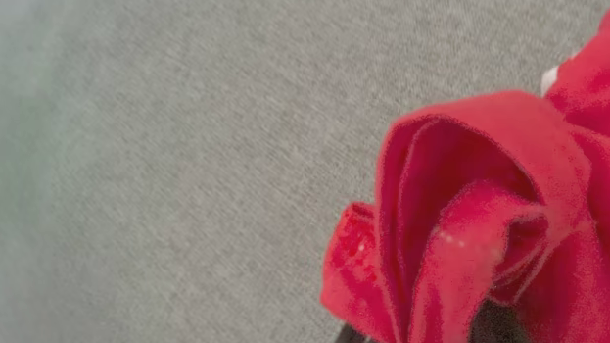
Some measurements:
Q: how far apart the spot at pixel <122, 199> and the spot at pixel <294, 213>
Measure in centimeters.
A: ~8.4 cm
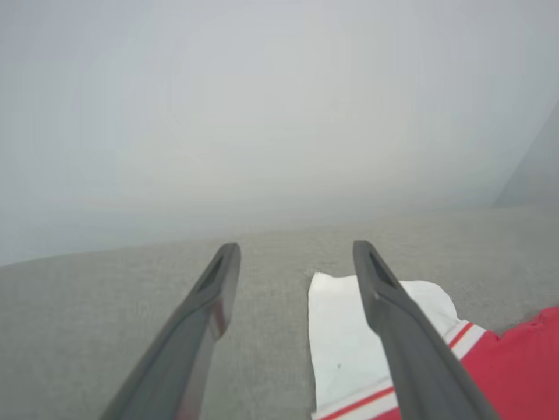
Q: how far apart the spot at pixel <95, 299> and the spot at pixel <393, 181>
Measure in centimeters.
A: ~49.2 cm
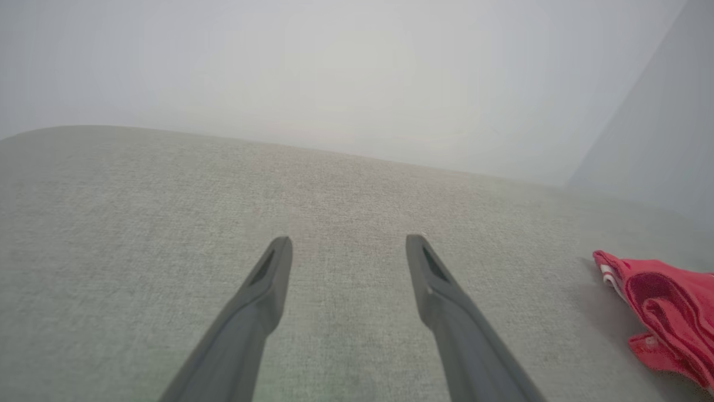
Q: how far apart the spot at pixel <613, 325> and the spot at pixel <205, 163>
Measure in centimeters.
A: ~36.9 cm
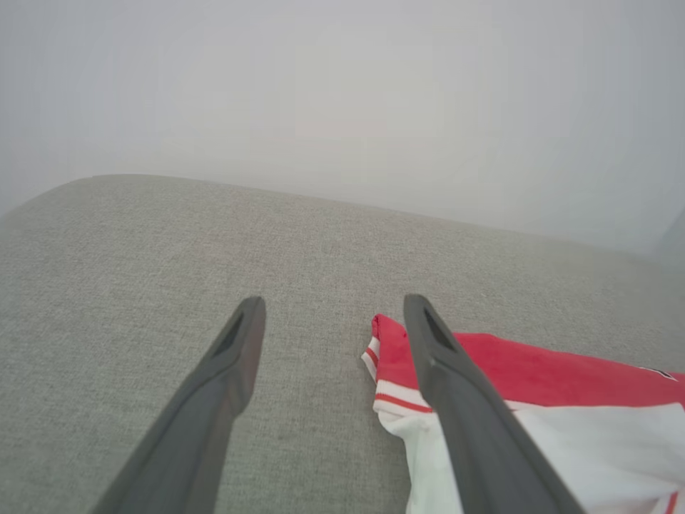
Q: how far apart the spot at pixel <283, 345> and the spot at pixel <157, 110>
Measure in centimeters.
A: ~50.9 cm
